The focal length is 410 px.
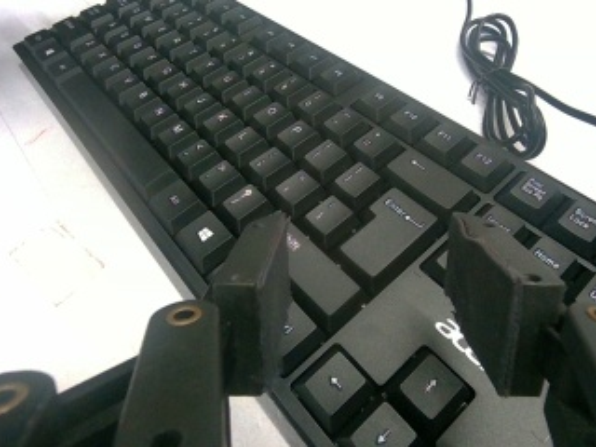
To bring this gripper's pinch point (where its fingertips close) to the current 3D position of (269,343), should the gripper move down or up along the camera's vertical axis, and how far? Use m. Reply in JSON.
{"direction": "down", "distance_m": 0.017}

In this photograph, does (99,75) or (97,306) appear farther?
(99,75)

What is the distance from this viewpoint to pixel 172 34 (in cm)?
24.4

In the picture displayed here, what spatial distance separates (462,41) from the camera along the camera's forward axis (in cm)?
23.0

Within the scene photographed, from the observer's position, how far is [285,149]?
17.4cm

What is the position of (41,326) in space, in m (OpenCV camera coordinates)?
(-0.097, 0.040, 0.163)

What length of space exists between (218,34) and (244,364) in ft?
0.702

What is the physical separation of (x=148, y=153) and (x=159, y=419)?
155mm

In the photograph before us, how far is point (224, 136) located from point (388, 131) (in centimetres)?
7.3

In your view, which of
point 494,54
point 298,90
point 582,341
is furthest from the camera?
point 494,54

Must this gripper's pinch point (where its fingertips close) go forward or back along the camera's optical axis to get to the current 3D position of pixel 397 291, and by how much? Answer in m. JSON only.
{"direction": "forward", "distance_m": 0.019}

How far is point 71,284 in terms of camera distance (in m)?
0.173

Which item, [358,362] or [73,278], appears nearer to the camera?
[358,362]

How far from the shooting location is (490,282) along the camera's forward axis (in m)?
0.075

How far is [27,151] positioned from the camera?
0.230 metres

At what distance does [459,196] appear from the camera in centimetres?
14.3

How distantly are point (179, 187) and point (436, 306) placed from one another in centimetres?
11.1

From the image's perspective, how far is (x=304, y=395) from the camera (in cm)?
11.6

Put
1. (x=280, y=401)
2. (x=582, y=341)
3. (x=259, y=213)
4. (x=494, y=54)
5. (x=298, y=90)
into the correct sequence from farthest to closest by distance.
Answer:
(x=494, y=54), (x=298, y=90), (x=259, y=213), (x=280, y=401), (x=582, y=341)

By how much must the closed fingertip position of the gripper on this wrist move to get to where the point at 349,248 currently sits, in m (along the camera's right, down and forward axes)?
(-0.001, 0.002, 0.027)

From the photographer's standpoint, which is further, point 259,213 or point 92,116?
point 92,116

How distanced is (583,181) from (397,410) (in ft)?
0.434

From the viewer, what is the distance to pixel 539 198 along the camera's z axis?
137mm

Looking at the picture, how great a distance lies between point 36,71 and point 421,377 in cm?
27.1

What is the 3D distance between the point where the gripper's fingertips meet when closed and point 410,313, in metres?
0.032

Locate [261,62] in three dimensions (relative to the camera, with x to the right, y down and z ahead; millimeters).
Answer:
(-19, -85, 215)

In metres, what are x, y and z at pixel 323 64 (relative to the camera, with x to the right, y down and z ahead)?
(0.013, -0.081, 0.205)
